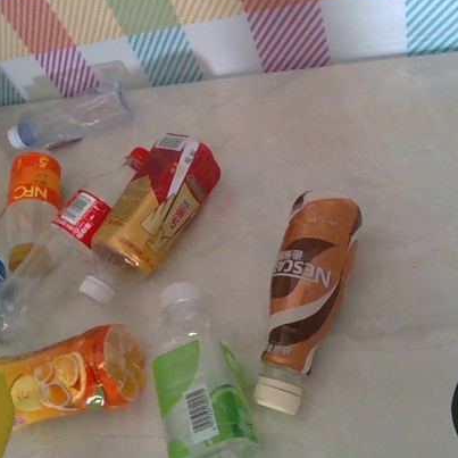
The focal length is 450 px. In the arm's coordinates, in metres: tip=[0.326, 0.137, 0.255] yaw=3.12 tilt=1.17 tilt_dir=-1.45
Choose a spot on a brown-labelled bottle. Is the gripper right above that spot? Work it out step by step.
Brown-labelled bottle: pixel (308, 286)
Where the gripper would land: below the picture
Error right in the picture ≈ -0.004 m
Error up in the picture ≈ 0.136 m
Picture right, in the arm's axes = (cos(yaw), sin(yaw)) = (cos(3.12), sin(3.12)) = (-1.000, 0.022)
Picture up, in the arm's axes = (-sin(yaw), cos(yaw)) = (-0.022, -1.000)
Move = error right × picture right + error up × picture up = -0.004 × (-1.000, 0.022) + 0.136 × (-0.022, -1.000) = (0.001, -0.136) m
New position = tip + move = (0.326, 0.137) + (0.001, -0.136) = (0.327, 0.001) m
Length of the move = √(0.001² + (-0.136)²) = 0.136 m
Lined up (within 0.02 m)? 0.136 ≥ 0.02, so no
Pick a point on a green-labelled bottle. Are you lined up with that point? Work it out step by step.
Green-labelled bottle: pixel (202, 406)
Where the gripper would land: below the picture
Error right in the picture ≈ -0.080 m
Error up in the picture ≈ 0.060 m
Picture right, in the arm's axes = (cos(yaw), sin(yaw)) = (cos(3.12), sin(3.12)) = (-1.000, 0.022)
Picture up, in the arm's axes = (-sin(yaw), cos(yaw)) = (-0.022, -1.000)
Move = error right × picture right + error up × picture up = -0.080 × (-1.000, 0.022) + 0.060 × (-0.022, -1.000) = (0.079, -0.062) m
New position = tip + move = (0.326, 0.137) + (0.079, -0.062) = (0.405, 0.075) m
Length of the move = √(0.079² + (-0.062)²) = 0.100 m
Lined up (within 0.02 m)? 0.100 ≥ 0.02, so no
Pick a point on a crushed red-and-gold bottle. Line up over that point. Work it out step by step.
Crushed red-and-gold bottle: pixel (158, 207)
Where the gripper would land: below the picture
Error right in the picture ≈ -0.130 m
Error up in the picture ≈ 0.243 m
Picture right, in the arm's axes = (cos(yaw), sin(yaw)) = (cos(3.12), sin(3.12)) = (-1.000, 0.022)
Picture up, in the arm's axes = (-sin(yaw), cos(yaw)) = (-0.022, -1.000)
Move = error right × picture right + error up × picture up = -0.130 × (-1.000, 0.022) + 0.243 × (-0.022, -1.000) = (0.125, -0.246) m
New position = tip + move = (0.326, 0.137) + (0.125, -0.246) = (0.451, -0.109) m
Length of the move = √(0.125² + (-0.246)²) = 0.276 m
Lined up before the move (within 0.02 m)? 0.276 ≥ 0.02, so no
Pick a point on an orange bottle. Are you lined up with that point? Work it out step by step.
Orange bottle: pixel (65, 372)
Where the gripper would land: below the picture
Error right in the picture ≈ -0.192 m
Error up in the picture ≈ 0.095 m
Picture right, in the arm's axes = (cos(yaw), sin(yaw)) = (cos(3.12), sin(3.12)) = (-1.000, 0.022)
Picture up, in the arm's axes = (-sin(yaw), cos(yaw)) = (-0.022, -1.000)
Move = error right × picture right + error up × picture up = -0.192 × (-1.000, 0.022) + 0.095 × (-0.022, -1.000) = (0.190, -0.099) m
New position = tip + move = (0.326, 0.137) + (0.190, -0.099) = (0.516, 0.038) m
Length of the move = √(0.190² + (-0.099)²) = 0.214 m
Lined up (within 0.02 m)? 0.214 ≥ 0.02, so no
